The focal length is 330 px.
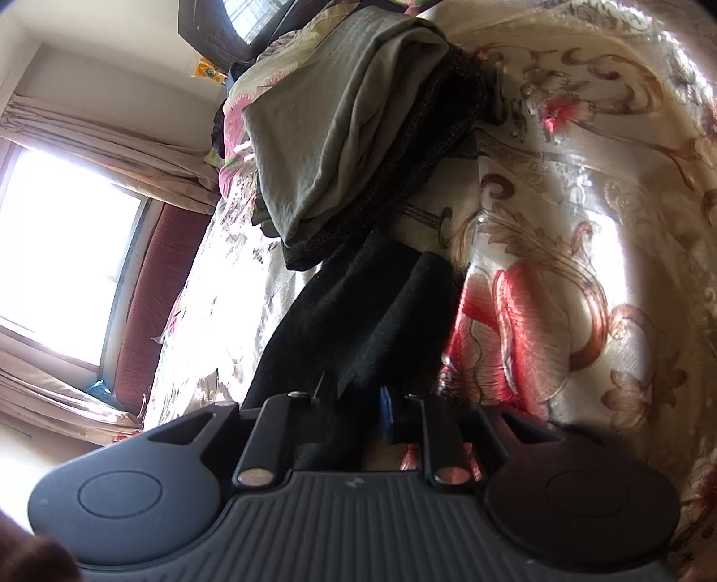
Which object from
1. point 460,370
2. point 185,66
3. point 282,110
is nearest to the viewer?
point 460,370

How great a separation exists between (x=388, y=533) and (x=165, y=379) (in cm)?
113.7

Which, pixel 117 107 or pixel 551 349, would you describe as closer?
pixel 551 349

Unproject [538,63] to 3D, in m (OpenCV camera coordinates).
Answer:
(0.088, -0.114, 0.110)

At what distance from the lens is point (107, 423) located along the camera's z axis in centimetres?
188.1

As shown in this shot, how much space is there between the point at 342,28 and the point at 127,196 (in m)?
2.430

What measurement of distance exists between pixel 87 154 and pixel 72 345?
1.463 metres

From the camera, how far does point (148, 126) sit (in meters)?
1.736

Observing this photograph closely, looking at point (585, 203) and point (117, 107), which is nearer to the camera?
point (585, 203)

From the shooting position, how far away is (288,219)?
222mm

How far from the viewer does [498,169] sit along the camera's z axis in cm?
12.9

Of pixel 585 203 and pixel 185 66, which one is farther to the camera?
pixel 185 66

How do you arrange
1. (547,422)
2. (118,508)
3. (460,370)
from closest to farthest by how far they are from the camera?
(118,508)
(547,422)
(460,370)

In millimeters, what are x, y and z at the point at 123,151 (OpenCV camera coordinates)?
(-1516, -1000, 1649)

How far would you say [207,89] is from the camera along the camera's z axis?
1.725m

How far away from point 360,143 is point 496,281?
0.380 ft

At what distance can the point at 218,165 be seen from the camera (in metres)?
1.887

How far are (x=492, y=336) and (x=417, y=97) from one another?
5.33 inches

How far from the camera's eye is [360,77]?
150 mm

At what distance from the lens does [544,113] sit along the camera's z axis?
104 millimetres

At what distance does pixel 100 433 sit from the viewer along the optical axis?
186.9cm

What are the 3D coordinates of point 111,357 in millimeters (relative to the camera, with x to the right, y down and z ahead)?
(-1846, 413, 2038)

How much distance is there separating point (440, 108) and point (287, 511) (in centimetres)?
19.9
